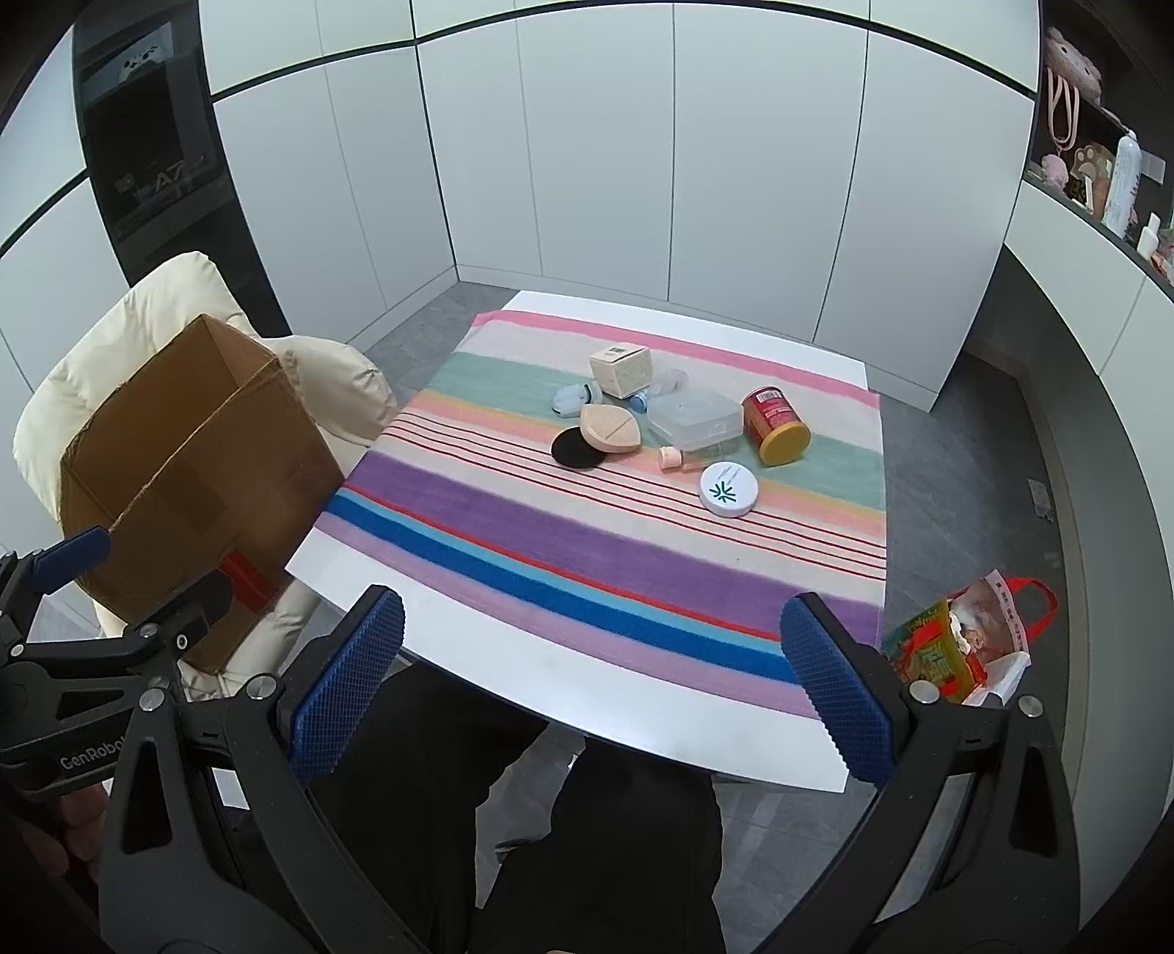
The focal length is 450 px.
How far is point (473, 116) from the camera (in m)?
1.115
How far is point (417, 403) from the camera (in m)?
0.524
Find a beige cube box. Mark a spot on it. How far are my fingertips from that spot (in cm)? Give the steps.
Where the fingertips would meet: pixel (592, 586), depth ≈ 12.9 cm
Beige cube box: pixel (621, 369), depth ≈ 46.8 cm
Ahead = object depth - fingertip depth = 46.8 - 12.9 = 33.9 cm
Right of the fingertips ≈ 3.3 cm
Down from the fingertips ≈ -13.4 cm
Straight-line distance = √(ahead² + right² + down²) = √(33.9² + 3.3² + (-13.4)²) = 36.6 cm
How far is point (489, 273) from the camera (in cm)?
160.8
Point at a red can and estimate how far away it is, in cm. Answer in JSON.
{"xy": [775, 425], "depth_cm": 40.6}
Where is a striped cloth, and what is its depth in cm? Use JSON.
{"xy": [588, 528], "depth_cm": 40.2}
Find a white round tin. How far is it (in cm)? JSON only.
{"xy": [728, 490], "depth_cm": 40.1}
